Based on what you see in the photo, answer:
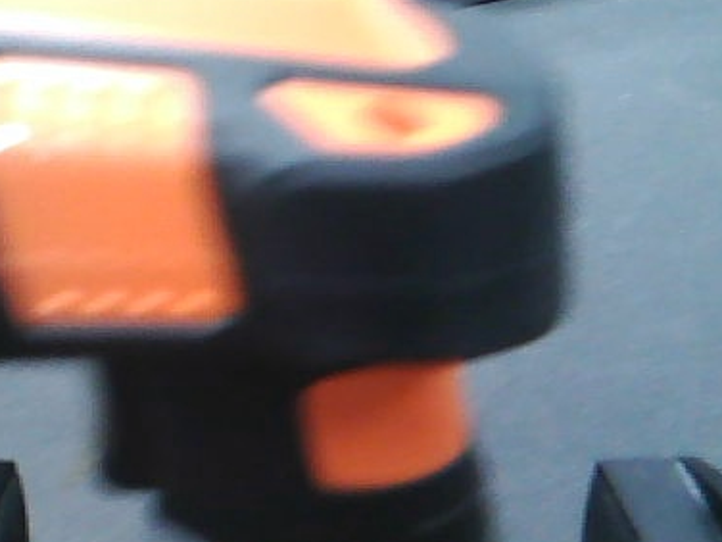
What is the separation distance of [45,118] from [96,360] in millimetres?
30

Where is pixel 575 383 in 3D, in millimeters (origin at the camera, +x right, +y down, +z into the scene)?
(67, 35, 306)

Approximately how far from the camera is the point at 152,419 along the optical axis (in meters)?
0.123

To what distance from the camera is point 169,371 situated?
0.385 ft

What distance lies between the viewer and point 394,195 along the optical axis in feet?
0.294

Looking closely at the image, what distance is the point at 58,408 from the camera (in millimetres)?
339

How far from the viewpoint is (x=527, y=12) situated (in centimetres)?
64.1

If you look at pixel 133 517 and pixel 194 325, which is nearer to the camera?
pixel 194 325

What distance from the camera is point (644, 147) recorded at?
1.443 feet

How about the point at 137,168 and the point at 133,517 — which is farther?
the point at 133,517

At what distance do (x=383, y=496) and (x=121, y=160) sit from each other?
64mm

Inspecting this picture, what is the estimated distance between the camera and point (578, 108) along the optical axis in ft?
1.612

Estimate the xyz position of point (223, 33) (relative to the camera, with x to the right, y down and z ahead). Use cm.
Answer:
(-1.4, -2.5, 9.9)

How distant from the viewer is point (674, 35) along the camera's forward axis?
55.3 centimetres

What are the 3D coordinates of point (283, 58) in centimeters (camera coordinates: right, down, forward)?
(-0.8, -2.2, 9.8)

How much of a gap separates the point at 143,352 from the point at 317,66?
0.035 metres

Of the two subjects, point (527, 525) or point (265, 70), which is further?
point (527, 525)

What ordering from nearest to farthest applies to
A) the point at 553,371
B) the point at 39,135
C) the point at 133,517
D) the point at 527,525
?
the point at 39,135
the point at 527,525
the point at 133,517
the point at 553,371

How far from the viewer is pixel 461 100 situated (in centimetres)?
9.9

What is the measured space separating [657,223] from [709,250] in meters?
0.027

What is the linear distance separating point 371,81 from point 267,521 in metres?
0.064

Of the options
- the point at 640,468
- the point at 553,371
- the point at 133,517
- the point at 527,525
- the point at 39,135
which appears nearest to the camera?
the point at 39,135

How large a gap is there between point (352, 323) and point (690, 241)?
297 mm
